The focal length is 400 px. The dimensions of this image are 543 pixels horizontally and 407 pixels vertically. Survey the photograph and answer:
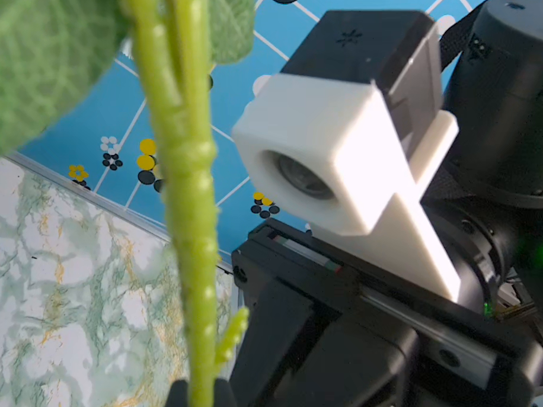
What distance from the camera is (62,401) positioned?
1.302ft

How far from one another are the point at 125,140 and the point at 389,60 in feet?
1.799

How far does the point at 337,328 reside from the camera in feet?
0.438

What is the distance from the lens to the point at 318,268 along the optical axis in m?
0.150

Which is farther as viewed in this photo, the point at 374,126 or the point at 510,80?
the point at 510,80

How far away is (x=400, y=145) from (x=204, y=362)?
63 millimetres

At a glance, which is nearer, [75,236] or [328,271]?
[328,271]

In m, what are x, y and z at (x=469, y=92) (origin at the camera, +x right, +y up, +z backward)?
(0.072, 0.040, -0.166)

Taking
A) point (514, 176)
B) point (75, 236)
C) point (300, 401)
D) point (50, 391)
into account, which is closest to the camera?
point (300, 401)

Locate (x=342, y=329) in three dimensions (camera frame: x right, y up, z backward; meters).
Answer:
(0.020, -0.036, -0.133)

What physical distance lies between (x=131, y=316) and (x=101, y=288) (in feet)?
0.171

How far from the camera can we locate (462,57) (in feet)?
0.553

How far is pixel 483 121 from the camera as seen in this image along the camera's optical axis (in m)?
0.166

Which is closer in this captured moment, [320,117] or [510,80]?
[320,117]

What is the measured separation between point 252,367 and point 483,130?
118mm

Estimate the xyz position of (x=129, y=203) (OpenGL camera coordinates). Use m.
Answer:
(-0.247, 0.001, -0.658)

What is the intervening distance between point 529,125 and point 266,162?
10.7 cm

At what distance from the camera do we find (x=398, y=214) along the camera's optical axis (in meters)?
0.115

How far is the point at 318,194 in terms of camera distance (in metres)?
0.100

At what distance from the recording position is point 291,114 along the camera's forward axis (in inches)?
3.74

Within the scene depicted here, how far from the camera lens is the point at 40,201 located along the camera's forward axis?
1.652 ft

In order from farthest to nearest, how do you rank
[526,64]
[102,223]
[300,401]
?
[102,223] → [526,64] → [300,401]

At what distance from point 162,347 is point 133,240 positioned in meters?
0.155
